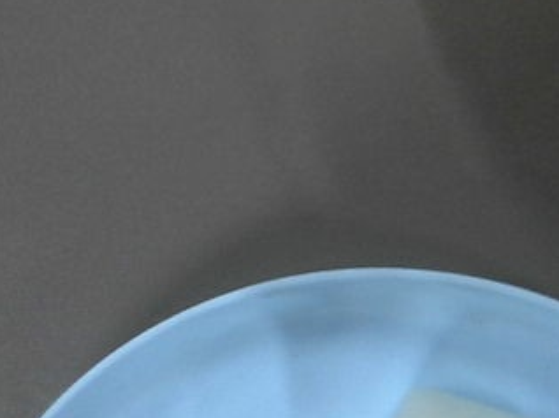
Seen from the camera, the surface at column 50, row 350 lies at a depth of 19.0 cm.
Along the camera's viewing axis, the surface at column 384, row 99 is 17.3 cm out.
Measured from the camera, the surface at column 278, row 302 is 16.4 cm away.
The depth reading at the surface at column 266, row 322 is 16.8 cm.
